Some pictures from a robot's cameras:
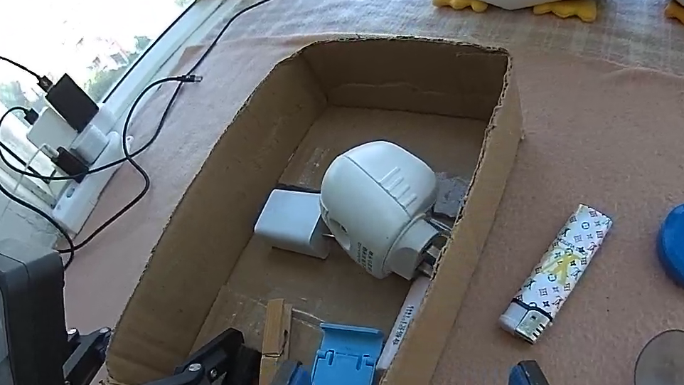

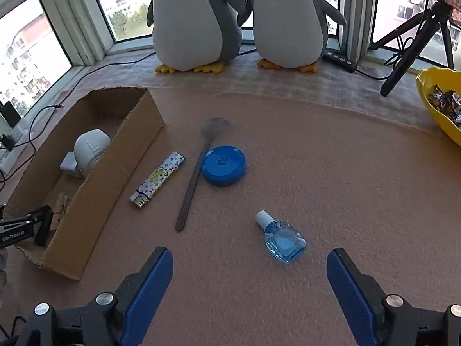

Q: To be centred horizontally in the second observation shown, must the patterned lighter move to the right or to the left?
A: Right.
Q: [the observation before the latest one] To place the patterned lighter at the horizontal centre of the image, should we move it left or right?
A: Left.
